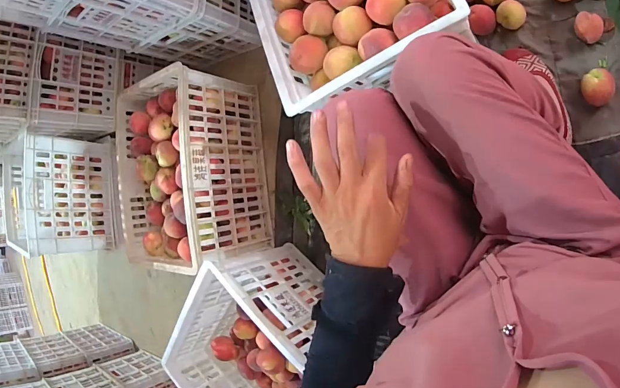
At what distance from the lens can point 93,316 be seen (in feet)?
6.09

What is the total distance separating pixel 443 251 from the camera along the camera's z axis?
1.357 feet

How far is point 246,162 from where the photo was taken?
988 millimetres

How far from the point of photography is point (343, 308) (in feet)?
1.16

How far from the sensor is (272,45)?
24.95 inches

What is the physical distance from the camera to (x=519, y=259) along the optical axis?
0.33m

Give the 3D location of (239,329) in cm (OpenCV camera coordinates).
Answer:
(-20.9, 39.1, 98.3)

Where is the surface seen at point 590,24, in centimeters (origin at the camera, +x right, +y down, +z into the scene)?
(54.4, -31.4, 49.4)

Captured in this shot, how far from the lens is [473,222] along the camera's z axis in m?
0.43

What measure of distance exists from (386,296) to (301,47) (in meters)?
0.45

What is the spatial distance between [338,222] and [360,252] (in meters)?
0.04

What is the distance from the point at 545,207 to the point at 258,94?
0.88 m

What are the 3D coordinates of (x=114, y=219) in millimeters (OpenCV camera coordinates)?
(-600, 101, 999)

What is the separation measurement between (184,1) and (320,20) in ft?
1.26

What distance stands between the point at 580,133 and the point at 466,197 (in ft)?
1.31

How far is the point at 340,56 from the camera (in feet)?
1.94

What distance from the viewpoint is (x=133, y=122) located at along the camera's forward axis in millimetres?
960

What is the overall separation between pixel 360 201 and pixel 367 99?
0.13m
